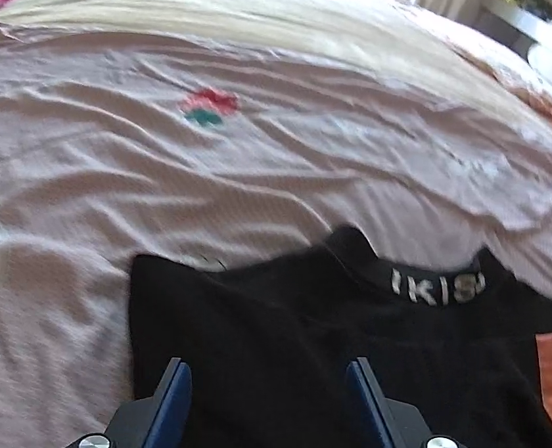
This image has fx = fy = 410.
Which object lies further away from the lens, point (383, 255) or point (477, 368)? point (383, 255)
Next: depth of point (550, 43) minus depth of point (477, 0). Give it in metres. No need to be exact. approx. -0.53 m
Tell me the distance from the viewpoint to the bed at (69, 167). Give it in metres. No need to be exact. approx. 0.26 m
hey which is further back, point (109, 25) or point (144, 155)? point (109, 25)
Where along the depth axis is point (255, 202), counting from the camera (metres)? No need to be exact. approx. 0.29 m
